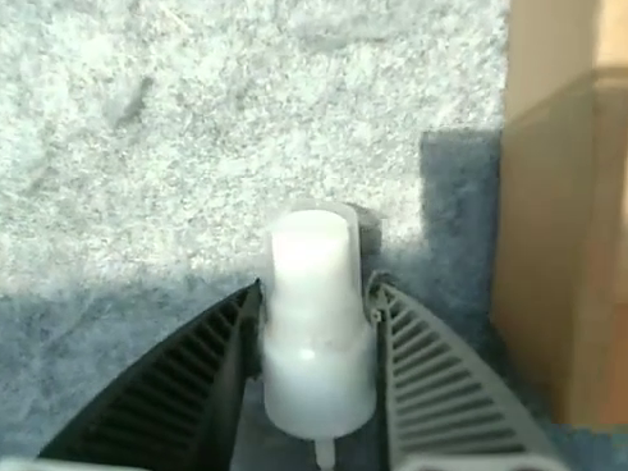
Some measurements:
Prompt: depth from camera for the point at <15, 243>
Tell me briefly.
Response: I'd say 12.8 cm.

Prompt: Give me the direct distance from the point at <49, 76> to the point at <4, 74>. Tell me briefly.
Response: About 0.9 cm, straight-line.

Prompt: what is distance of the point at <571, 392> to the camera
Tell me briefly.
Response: That's 8.7 cm.

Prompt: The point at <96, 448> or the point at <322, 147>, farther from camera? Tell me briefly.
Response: The more distant is the point at <322, 147>.

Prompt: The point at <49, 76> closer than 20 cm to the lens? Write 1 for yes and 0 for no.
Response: 1

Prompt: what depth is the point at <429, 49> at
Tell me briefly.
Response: About 11.0 cm.

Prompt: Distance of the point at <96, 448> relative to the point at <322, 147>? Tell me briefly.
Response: Best guess: 6.8 cm.

